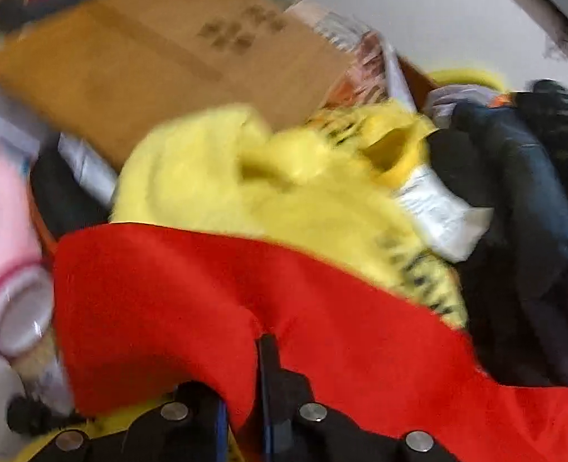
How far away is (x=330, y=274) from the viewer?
15.9 centimetres

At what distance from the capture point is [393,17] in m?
1.141

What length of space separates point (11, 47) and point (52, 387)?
329 millimetres

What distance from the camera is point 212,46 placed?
370 mm

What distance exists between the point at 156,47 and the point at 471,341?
1.384ft

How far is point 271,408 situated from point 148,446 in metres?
0.033

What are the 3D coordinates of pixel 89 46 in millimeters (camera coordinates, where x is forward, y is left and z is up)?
(275, 193, 198)

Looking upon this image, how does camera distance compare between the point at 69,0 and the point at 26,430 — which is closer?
the point at 26,430

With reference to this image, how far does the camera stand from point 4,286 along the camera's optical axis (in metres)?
0.181

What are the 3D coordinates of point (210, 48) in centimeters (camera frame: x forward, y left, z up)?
(36.6, 8.2, 22.4)

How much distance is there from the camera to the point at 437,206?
232 mm

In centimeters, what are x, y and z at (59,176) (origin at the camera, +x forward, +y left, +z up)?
(23.5, 18.1, 4.9)

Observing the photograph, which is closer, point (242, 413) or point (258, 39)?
point (242, 413)

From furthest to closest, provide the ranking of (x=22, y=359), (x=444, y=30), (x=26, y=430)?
(x=444, y=30) > (x=22, y=359) > (x=26, y=430)

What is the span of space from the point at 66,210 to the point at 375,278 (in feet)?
0.741

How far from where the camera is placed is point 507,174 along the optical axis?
0.231 meters

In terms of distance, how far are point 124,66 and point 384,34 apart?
4.150 ft

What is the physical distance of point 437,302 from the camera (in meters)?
0.188

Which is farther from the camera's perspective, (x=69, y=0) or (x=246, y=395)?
(x=69, y=0)

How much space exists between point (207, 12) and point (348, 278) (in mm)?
442

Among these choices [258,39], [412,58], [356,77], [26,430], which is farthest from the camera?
[412,58]

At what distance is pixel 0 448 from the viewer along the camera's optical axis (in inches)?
4.73

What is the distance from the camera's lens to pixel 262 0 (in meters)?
0.547
